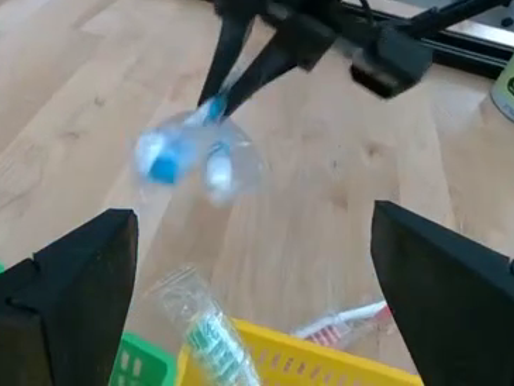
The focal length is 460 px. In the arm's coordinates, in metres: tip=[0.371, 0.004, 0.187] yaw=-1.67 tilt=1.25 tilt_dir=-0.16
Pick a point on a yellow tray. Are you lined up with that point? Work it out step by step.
Yellow tray: at (293, 362)
Spot straight below the gripper: below the image
Error right in the image: about 0.058 m
Error up in the image: about 0.035 m
Image right, in the arm's axes = (cos(yaw), sin(yaw)) = (cos(-1.67), sin(-1.67)) = (-0.099, -0.995)
Image up, in the arm's axes = (-sin(yaw), cos(yaw)) = (0.995, -0.099)
Move = error right * image right + error up * image up = 0.058 * (-0.099, -0.995) + 0.035 * (0.995, -0.099) = (0.029, -0.061) m
Target = tip + move = (0.371, 0.004) + (0.029, -0.061) = (0.400, -0.057) m
Length of the move = sqrt(0.029^2 + (-0.061)^2) = 0.068 m
Lined up (within 0.02 m)? 0.068 >= 0.02, so no
